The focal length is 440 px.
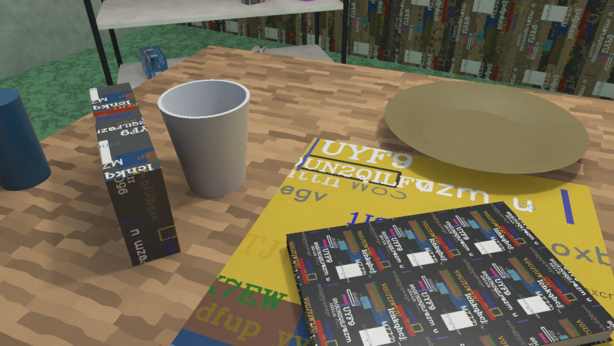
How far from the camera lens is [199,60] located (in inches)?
27.62

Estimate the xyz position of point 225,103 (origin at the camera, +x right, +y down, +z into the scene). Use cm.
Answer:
(-7.8, -6.7, 41.8)

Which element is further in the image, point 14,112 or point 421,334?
point 14,112

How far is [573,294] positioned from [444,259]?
0.275ft

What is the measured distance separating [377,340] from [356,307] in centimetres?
2.6

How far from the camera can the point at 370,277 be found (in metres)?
0.304

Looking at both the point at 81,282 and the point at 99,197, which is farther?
the point at 99,197

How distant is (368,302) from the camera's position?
0.287 m

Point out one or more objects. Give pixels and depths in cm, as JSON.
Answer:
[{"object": "box", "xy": [133, 175], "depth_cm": 29.6}, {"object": "book", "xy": [441, 283], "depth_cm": 29.9}, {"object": "plate", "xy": [486, 127], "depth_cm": 50.1}, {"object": "cup", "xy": [210, 136], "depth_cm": 36.2}]

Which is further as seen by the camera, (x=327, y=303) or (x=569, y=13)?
(x=569, y=13)

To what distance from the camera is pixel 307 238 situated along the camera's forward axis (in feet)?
1.104

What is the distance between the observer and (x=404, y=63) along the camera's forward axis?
2681mm

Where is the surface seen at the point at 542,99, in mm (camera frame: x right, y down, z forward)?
(280, -88, 519)

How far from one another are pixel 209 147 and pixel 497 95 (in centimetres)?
37.2

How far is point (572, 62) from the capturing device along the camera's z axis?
2.242 m

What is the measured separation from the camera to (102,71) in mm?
2630

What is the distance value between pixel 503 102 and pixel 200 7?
105.0 cm

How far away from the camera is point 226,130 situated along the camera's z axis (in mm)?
365
